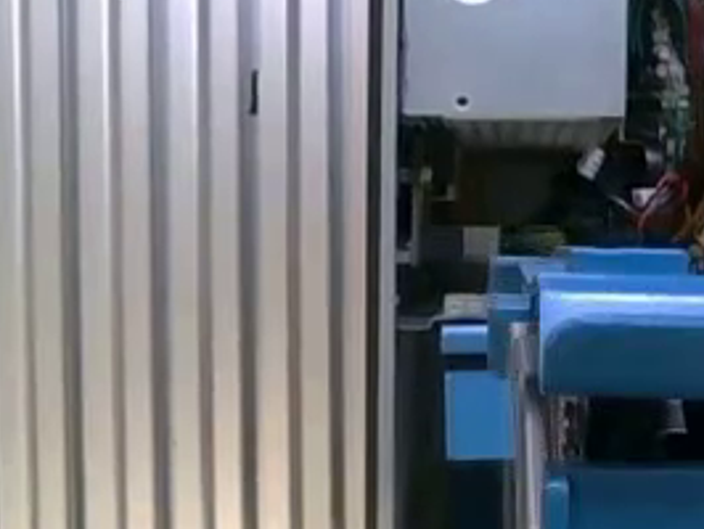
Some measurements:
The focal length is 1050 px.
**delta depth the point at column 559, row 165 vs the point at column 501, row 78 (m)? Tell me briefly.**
I'd say 0.123 metres.

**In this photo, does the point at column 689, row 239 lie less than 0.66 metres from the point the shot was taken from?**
Yes

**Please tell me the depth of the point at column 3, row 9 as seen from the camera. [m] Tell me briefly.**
0.476 metres or so.

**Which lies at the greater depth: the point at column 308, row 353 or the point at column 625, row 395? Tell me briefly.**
It would be the point at column 308, row 353.

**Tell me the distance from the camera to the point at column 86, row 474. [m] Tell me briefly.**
About 0.475 metres.

